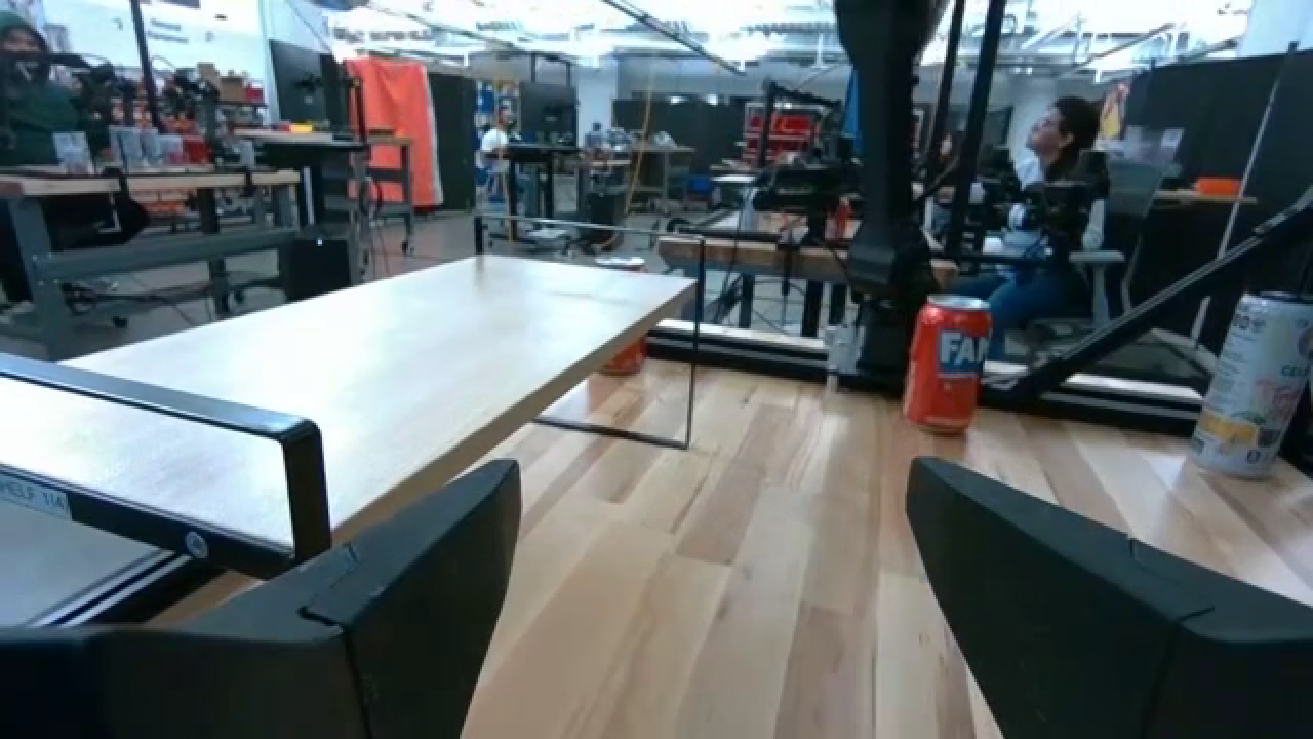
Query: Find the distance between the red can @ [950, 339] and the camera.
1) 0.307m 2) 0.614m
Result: 2
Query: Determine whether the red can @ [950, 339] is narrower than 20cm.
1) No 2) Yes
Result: 2
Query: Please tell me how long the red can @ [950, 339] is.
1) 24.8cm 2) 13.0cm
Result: 2
